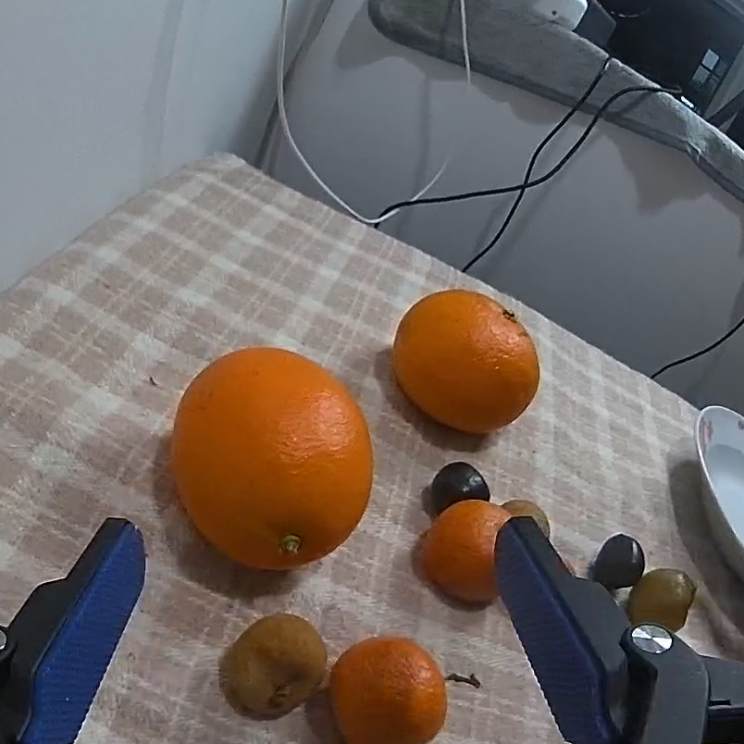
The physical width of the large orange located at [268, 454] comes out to 6.2cm.
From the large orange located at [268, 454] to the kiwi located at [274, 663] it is 5.9cm.
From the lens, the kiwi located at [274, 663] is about 14.2cm away.
